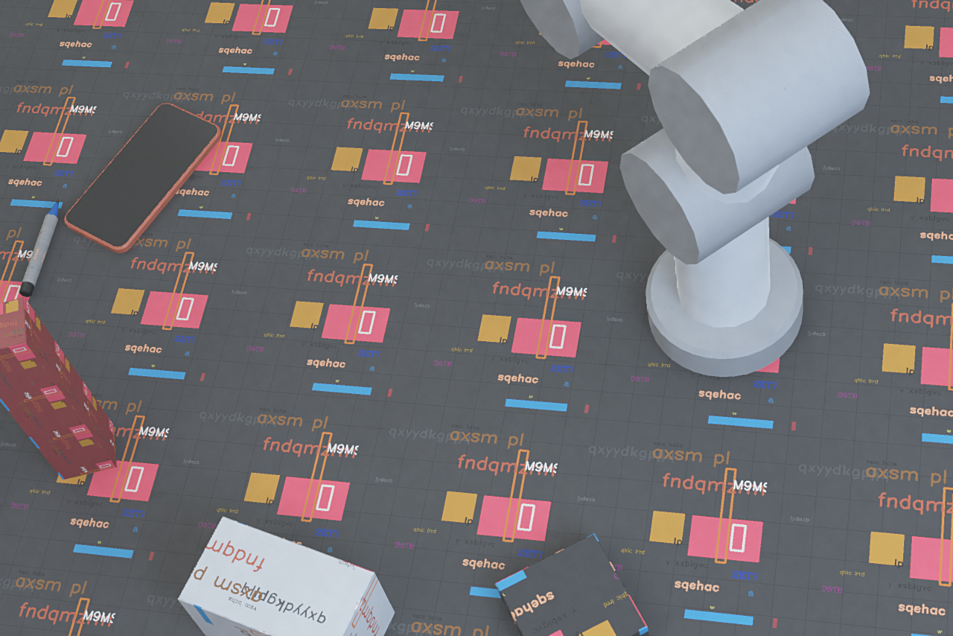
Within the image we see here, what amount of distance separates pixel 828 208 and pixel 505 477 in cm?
33.8

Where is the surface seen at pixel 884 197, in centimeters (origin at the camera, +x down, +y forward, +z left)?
(-9.5, 139.1, -32.2)

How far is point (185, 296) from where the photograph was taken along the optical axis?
144.5 cm

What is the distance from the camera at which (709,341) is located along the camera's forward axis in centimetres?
130.8

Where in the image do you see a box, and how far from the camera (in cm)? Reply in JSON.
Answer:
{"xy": [51, 396], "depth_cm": 127.0}

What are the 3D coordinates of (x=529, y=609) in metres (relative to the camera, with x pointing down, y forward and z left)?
(0.203, 1.229, -0.037)

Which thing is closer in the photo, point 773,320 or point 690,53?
point 690,53

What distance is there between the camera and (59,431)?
1.311 metres

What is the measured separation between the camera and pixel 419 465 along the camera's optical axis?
1.330 meters

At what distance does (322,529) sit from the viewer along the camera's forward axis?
4.313 ft

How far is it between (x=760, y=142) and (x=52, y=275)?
2.275 feet

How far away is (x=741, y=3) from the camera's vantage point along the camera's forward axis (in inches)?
59.69

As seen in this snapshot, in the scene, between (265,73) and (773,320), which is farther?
(265,73)

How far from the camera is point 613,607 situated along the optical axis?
48.04 inches

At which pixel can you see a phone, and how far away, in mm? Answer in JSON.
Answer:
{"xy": [143, 177], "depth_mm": 1506}

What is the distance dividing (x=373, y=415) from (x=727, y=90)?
0.460 metres

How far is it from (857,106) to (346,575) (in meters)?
0.465

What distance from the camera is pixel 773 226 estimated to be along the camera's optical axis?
4.571ft

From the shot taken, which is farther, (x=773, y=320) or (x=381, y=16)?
(x=381, y=16)
